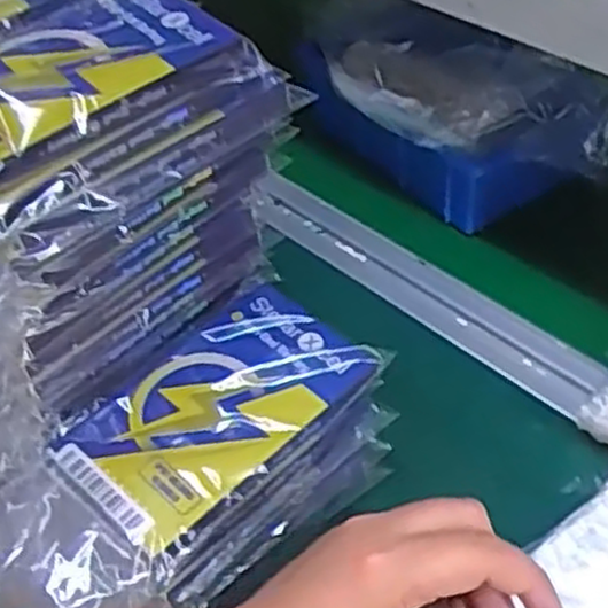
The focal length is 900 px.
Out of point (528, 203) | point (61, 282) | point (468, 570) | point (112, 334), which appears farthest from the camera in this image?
point (528, 203)

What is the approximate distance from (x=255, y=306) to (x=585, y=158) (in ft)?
0.70

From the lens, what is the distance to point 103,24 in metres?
0.39

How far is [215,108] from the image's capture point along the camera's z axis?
1.249 feet

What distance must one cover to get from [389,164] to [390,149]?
0.01 m

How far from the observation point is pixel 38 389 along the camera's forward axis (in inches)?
15.49

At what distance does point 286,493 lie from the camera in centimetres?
42.9

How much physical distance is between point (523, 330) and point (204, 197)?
23.2 centimetres

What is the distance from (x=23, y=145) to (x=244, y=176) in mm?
118

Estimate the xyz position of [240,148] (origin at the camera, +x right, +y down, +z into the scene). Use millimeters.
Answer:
(-28, -69, 397)

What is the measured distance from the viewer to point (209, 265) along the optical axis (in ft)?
1.45

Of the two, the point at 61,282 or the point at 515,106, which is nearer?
the point at 61,282

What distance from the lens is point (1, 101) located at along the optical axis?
0.35 m

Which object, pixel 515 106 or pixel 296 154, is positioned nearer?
pixel 515 106

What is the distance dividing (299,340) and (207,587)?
0.399ft

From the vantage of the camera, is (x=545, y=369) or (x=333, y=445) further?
(x=545, y=369)

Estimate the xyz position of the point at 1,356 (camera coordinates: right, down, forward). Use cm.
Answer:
(-12.6, 2.2, 37.4)

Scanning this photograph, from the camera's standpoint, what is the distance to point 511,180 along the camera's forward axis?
588mm

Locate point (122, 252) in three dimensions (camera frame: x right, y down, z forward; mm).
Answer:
(-79, -22, 388)

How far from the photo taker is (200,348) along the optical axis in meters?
0.43

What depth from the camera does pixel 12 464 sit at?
406 mm

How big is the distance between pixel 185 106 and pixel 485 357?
259mm

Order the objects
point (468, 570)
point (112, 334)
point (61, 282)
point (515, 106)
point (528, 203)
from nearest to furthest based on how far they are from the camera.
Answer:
point (468, 570)
point (61, 282)
point (112, 334)
point (515, 106)
point (528, 203)
